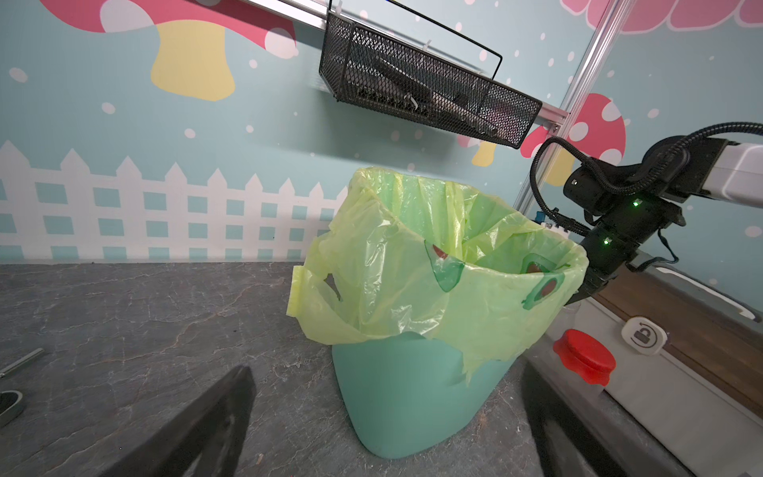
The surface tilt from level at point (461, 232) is 62°.
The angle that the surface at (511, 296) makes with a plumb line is 1°.
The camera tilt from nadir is 64°.
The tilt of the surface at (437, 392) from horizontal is 87°.
